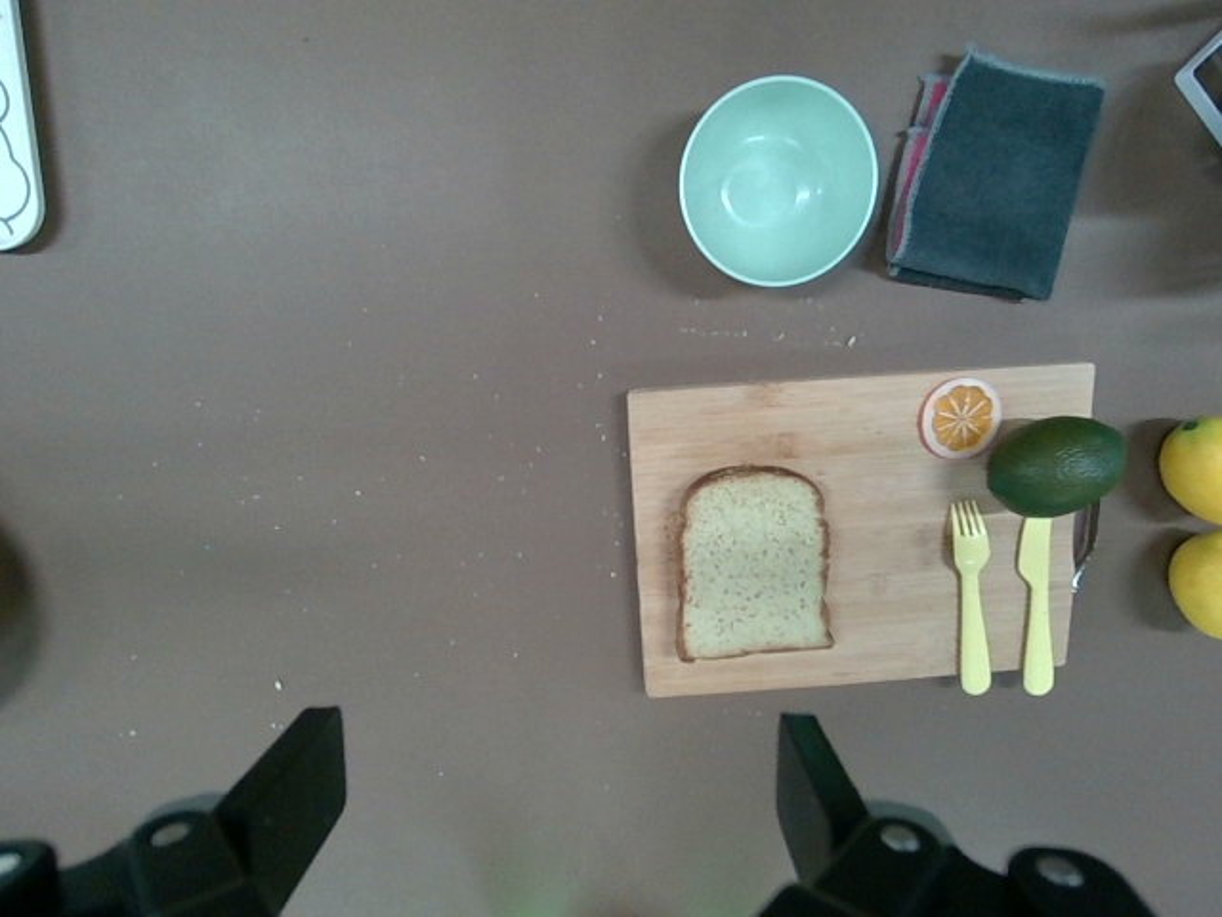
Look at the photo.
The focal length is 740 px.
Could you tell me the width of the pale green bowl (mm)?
119

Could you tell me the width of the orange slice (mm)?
56

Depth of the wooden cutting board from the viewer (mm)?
522

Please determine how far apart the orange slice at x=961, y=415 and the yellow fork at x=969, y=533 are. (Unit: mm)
87

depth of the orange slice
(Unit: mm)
515

